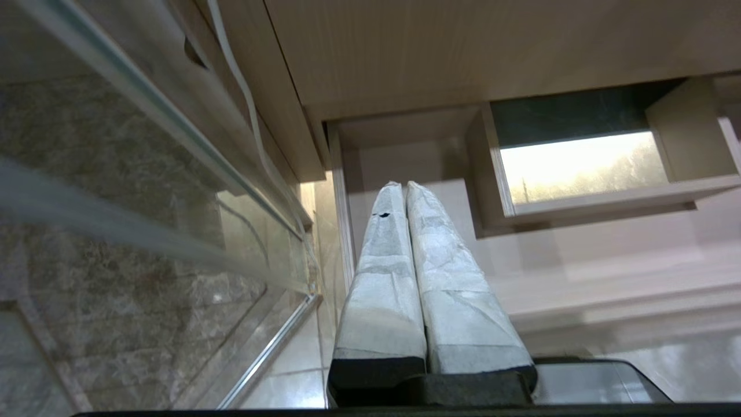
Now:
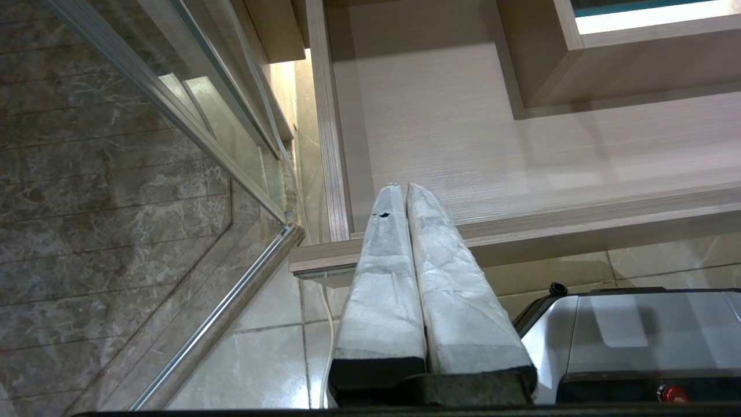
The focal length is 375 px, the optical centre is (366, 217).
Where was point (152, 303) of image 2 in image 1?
[207, 353]
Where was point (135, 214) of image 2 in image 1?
[191, 282]
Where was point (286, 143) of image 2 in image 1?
[307, 227]
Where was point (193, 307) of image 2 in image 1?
[240, 358]
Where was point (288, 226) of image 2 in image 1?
[311, 295]
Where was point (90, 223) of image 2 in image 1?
[156, 289]
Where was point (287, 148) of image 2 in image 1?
[308, 231]
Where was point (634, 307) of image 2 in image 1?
[553, 375]
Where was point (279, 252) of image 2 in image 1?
[304, 315]
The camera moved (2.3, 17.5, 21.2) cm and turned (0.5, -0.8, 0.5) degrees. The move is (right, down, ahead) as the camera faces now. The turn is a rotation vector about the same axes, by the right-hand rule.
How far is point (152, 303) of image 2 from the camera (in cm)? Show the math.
In image 1: (207, 353)
Lens distortion: small
Without the rotation = (207, 353) rotated by (-0.5, 0.8, -0.5) degrees = (214, 357)
Disparity in x = 214 − 152 = 62 px
Pixels from centre = 214 − 366 = -152 px
Depth = (focal length × move right − pixels from centre × move ahead) ÷ disparity = (375 × 2.3 − (-152) × 21.2) ÷ 62 = (862.5 − (-3222.4)) ÷ 62 = 4084.9 ÷ 62 = 65.9 cm
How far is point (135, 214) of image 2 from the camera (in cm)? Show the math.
In image 1: (191, 282)
Lens distortion: small
Without the rotation = (191, 282) rotated by (-0.5, 0.8, -0.5) degrees = (198, 286)
Disparity in y = 286 − 214 = 72 px
Pixels from centre = 286 − 217 = 69 px
Depth = (focal length × move down − pixels from centre × move ahead) ÷ disparity = (375 × 17.5 − 69 × 21.2) ÷ 72 = (6562.5 − 1462.8) ÷ 72 = 5099.7 ÷ 72 = 70.8 cm
